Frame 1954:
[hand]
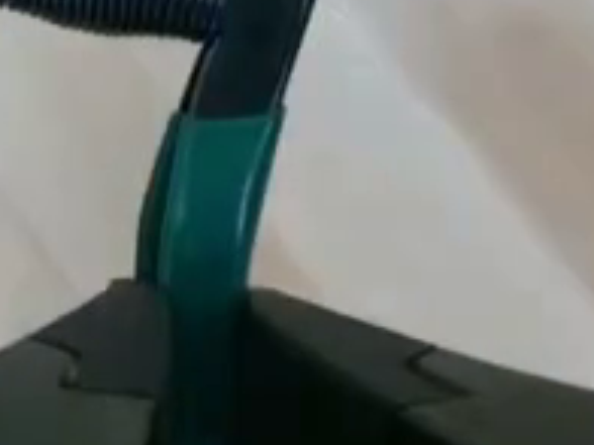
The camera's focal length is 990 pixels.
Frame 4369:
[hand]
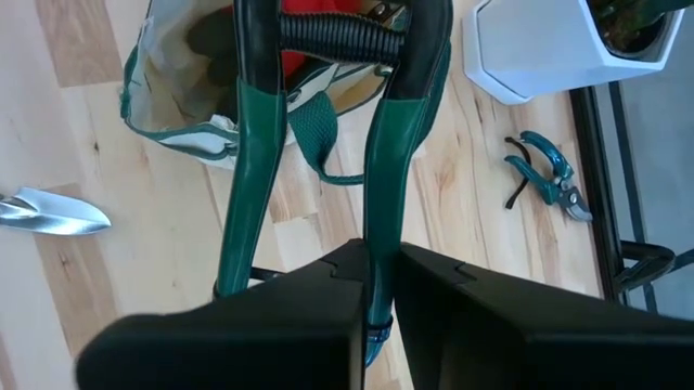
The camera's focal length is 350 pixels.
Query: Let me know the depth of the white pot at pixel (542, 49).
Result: 30.8 cm
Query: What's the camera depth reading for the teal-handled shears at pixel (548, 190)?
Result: 41.9 cm
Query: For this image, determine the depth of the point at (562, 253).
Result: 44.8 cm
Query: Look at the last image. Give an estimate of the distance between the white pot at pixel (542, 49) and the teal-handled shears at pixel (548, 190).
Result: 18.0 cm
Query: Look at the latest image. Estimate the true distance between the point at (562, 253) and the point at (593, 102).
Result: 19.7 cm
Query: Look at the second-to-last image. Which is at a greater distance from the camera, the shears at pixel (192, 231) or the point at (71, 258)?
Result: the point at (71, 258)
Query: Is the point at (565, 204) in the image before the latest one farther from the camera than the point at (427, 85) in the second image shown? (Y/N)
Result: Y
